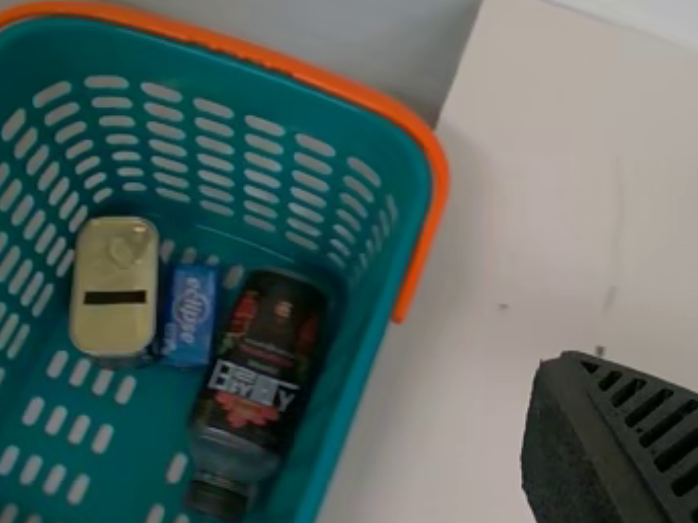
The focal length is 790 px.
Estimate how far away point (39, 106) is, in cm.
47.9
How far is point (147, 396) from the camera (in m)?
0.560
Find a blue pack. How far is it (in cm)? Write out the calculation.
Position in the image: (193, 286)
Endpoints: (182, 365), (197, 265)
Apparent size = √((197 − 182)² + (365 − 265)²) = 101 px
Physical size ≈ 7.5 cm
Depth = focal length × physical size / apparent size = 790 × 7.5 / 101 = 58.7 cm
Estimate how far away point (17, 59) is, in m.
0.446
